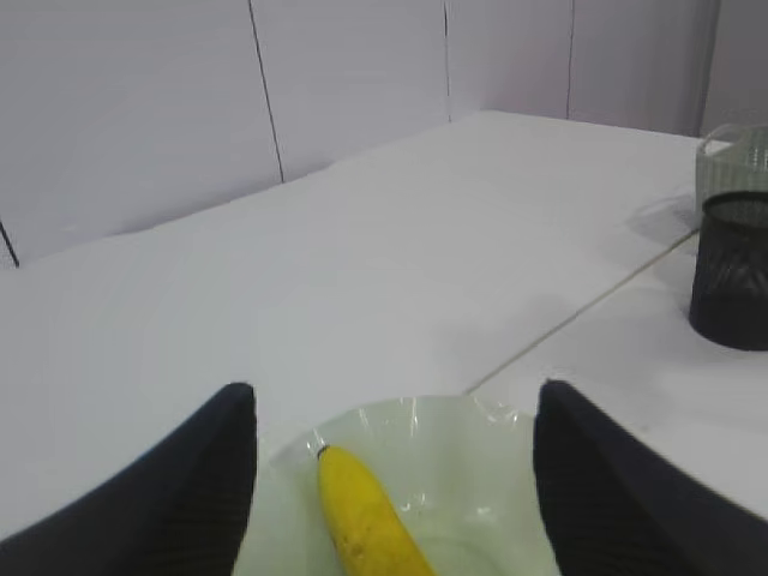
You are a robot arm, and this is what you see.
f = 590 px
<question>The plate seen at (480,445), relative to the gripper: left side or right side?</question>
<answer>Right</answer>
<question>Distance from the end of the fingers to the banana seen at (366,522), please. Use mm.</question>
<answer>216 millimeters</answer>
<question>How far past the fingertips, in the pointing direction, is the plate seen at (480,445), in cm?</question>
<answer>20.1 centimeters</answer>
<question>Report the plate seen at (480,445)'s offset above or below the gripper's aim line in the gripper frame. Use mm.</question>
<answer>Down 161 millimeters</answer>
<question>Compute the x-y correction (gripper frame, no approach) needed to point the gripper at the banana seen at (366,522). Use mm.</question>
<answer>Left 13 millimeters; down 163 millimeters</answer>
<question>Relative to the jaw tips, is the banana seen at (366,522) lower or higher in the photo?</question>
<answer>Lower</answer>
